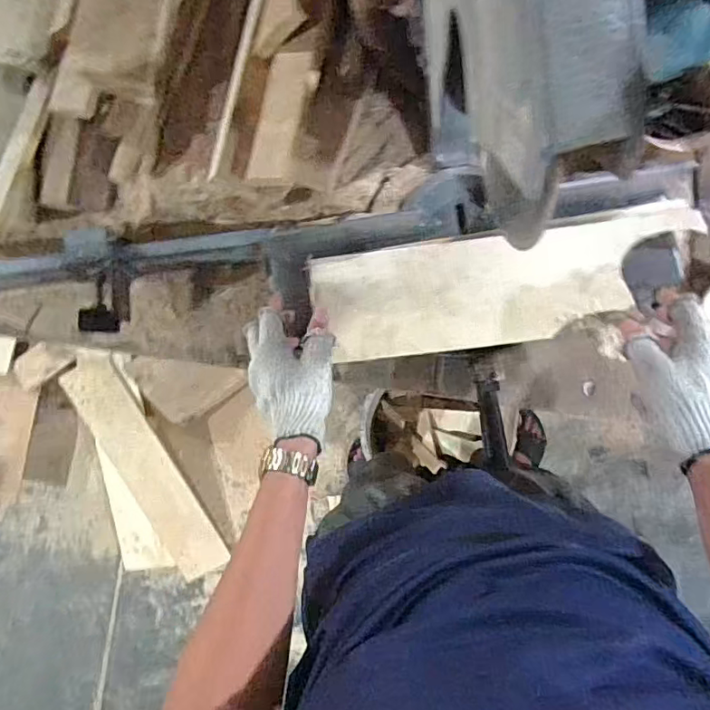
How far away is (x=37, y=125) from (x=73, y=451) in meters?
1.026

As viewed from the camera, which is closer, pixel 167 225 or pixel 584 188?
pixel 584 188

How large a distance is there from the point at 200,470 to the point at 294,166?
3.476 feet

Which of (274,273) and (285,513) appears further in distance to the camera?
(274,273)

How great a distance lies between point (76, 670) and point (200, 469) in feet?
2.135

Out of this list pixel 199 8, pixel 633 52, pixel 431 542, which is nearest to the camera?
pixel 633 52

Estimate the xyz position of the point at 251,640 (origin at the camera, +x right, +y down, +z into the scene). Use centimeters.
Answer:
(-8.2, 22.6, 42.5)

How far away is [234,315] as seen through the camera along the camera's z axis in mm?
682

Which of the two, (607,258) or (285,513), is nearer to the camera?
(285,513)

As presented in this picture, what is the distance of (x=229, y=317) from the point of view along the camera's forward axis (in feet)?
2.246

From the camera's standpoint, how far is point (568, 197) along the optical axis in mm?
608

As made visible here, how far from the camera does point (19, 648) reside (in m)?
1.434

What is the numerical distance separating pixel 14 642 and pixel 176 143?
1.442 meters

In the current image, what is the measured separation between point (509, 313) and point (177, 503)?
44.48 inches

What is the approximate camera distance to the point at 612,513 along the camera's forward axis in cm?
130.2

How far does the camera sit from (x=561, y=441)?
4.390 ft

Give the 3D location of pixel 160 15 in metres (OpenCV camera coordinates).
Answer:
(-0.220, -0.384, 0.608)

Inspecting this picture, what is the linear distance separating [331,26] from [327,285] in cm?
26.4

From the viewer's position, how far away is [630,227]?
57.0 cm

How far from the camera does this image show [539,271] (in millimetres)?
577

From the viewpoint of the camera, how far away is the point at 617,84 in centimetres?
21.7

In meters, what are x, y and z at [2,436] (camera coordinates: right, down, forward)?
(-0.919, 0.211, 1.399)

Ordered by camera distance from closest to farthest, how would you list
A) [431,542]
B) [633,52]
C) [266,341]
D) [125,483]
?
[633,52]
[431,542]
[266,341]
[125,483]
